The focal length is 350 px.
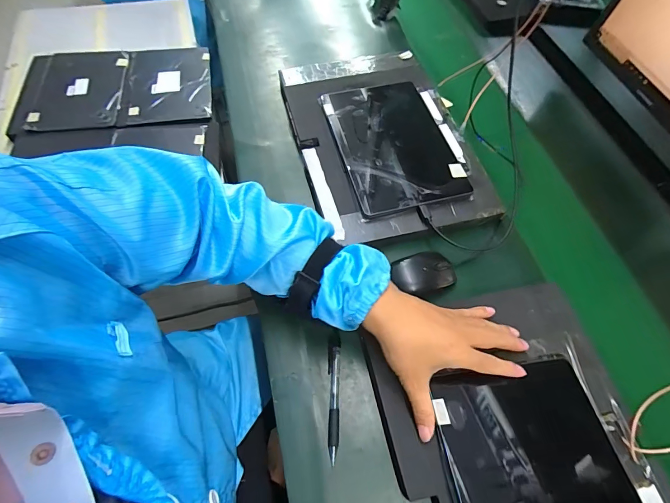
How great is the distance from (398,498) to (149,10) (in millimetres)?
1217

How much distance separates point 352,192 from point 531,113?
50.7 cm

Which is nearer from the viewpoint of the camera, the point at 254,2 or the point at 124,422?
the point at 124,422

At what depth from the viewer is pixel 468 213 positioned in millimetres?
503

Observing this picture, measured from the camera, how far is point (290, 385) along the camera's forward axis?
0.409 metres

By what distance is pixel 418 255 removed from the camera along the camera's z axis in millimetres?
465

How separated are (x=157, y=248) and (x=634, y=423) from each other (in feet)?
1.659

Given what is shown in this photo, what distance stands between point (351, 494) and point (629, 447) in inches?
11.65

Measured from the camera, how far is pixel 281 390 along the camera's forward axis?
0.406m

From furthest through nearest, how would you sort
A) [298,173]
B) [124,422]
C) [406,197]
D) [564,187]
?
1. [564,187]
2. [298,173]
3. [406,197]
4. [124,422]

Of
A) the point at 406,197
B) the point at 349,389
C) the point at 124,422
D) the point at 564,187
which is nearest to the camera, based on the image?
the point at 124,422

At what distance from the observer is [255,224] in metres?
0.351

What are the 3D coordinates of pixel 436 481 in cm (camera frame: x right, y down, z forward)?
(10.0, 22.6, 34.5)

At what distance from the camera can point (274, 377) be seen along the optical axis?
0.413m

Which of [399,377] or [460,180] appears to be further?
[460,180]

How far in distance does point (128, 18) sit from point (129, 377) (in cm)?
101.9

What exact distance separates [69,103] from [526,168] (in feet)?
3.173

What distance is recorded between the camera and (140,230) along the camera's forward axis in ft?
0.931

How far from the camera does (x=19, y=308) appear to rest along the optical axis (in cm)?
19.5

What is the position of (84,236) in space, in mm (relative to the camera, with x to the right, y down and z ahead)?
(-179, -11, 251)

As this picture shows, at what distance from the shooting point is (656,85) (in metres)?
0.604

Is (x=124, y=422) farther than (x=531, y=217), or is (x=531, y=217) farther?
(x=531, y=217)

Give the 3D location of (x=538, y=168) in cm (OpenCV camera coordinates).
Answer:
(44.1, -17.9, 75.9)
